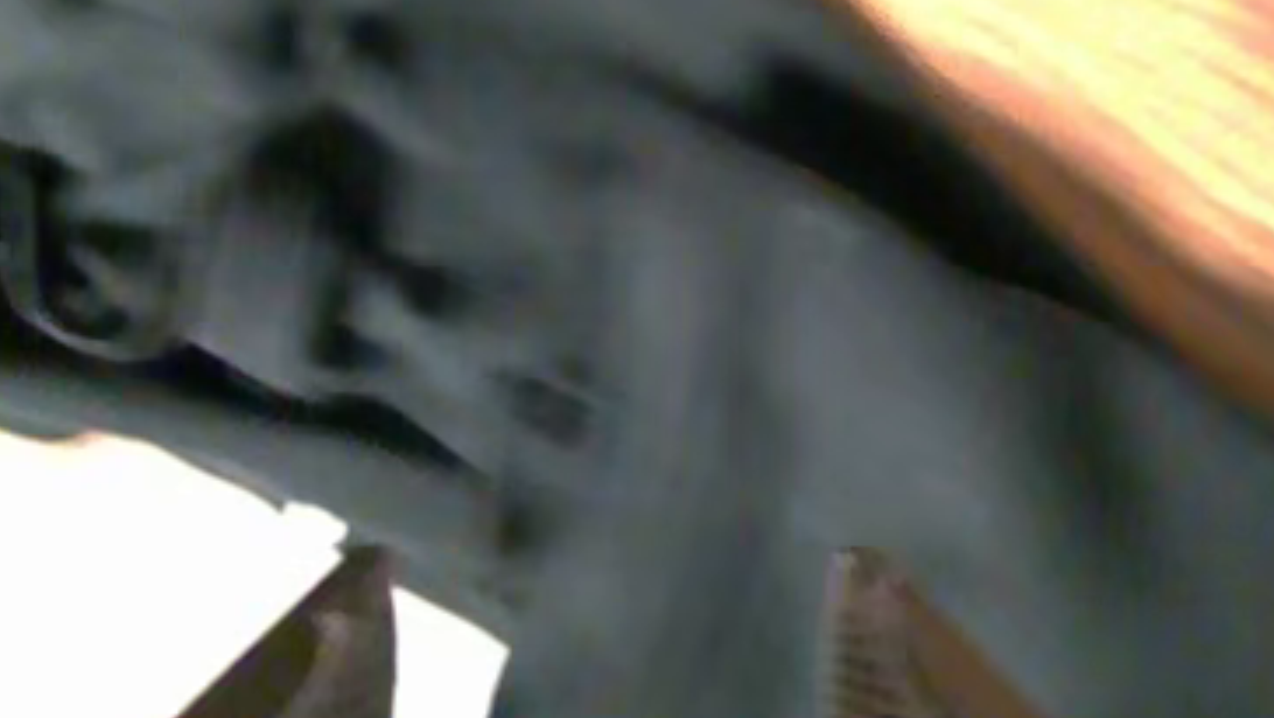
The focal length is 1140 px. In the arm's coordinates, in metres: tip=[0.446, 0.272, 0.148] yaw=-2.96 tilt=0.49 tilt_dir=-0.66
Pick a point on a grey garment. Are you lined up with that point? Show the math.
Grey garment: pixel (442, 208)
Going straight down, the gripper lands at: (840, 362)
Error right in the image ≈ -0.086 m
Error up in the image ≈ 0.027 m
Image right, in the arm's axes = (cos(yaw), sin(yaw)) = (cos(-2.96), sin(-2.96)) = (-0.984, -0.181)
Image up, in the arm's axes = (-sin(yaw), cos(yaw)) = (0.181, -0.984)
Move = error right · image right + error up · image up = -0.086 · (-0.984, -0.181) + 0.027 · (0.181, -0.984) = (0.090, -0.011) m
Goal = tip + move = (0.446, 0.272) + (0.090, -0.011) = (0.536, 0.261) m
Length of the move = √(0.090² + (-0.011)²) = 0.091 m
Lined up (within 0.02 m)? 0.091 ≥ 0.02, so no
